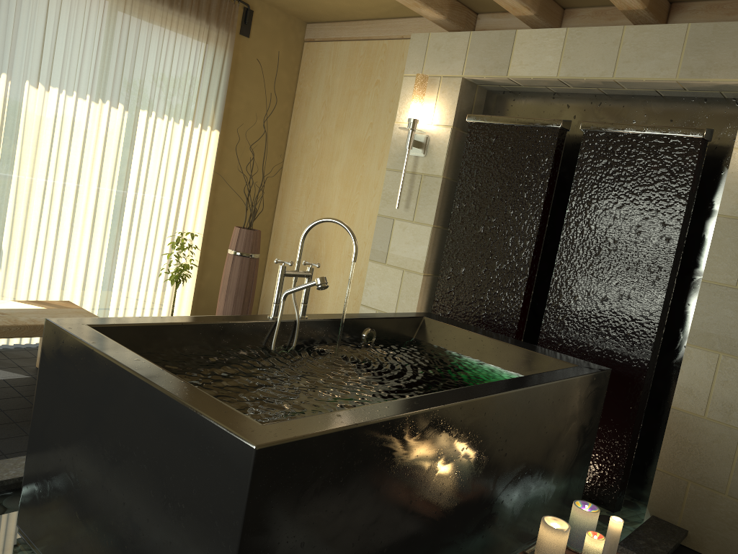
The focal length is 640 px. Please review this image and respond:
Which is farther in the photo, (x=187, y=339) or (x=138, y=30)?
(x=138, y=30)

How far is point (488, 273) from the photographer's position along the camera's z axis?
3.74 m

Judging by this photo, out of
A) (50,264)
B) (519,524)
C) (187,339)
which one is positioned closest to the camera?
(187,339)

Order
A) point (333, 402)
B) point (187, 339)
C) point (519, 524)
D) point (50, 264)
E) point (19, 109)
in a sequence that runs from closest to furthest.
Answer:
point (333, 402) → point (187, 339) → point (519, 524) → point (19, 109) → point (50, 264)

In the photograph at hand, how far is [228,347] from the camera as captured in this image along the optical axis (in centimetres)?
250

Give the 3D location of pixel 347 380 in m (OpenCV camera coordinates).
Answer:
(-0.08, 0.42, 2.38)

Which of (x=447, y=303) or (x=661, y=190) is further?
(x=447, y=303)

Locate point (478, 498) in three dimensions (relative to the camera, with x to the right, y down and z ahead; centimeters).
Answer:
(38, 80, 221)

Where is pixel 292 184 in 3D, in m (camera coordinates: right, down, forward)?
(-0.63, -0.69, 5.30)

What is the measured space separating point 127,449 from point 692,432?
253cm

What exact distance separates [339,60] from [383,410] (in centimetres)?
385

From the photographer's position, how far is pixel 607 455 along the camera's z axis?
3.25 meters

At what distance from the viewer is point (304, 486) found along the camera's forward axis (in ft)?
4.92

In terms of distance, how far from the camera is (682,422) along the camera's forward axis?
3.02m

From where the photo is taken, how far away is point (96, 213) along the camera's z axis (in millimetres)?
4227

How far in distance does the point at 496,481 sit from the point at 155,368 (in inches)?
50.2

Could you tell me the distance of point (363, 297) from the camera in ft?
14.2

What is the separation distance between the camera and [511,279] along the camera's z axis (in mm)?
3639

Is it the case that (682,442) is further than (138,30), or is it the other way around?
(138,30)

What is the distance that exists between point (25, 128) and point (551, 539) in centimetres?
358

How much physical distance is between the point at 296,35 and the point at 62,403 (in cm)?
403

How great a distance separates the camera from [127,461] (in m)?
1.68

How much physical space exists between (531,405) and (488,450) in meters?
0.30
